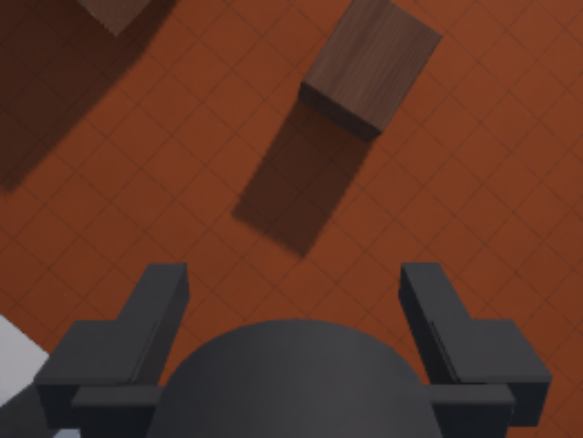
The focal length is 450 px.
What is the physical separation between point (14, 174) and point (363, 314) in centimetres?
26.2

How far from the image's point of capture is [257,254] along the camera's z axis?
318mm

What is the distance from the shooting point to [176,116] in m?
0.311

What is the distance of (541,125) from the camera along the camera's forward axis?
1.062 feet

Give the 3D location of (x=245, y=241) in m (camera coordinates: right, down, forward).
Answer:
(-0.032, 0.015, 0.318)

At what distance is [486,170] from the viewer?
323 millimetres

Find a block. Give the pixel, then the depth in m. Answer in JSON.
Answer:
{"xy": [368, 65], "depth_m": 0.268}

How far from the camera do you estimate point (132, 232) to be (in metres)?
0.314

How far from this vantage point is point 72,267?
1.026 feet

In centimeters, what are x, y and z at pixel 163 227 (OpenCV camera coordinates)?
(-8.9, 0.6, 31.4)

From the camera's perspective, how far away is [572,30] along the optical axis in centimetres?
32.2

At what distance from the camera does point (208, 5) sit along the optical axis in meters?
0.309
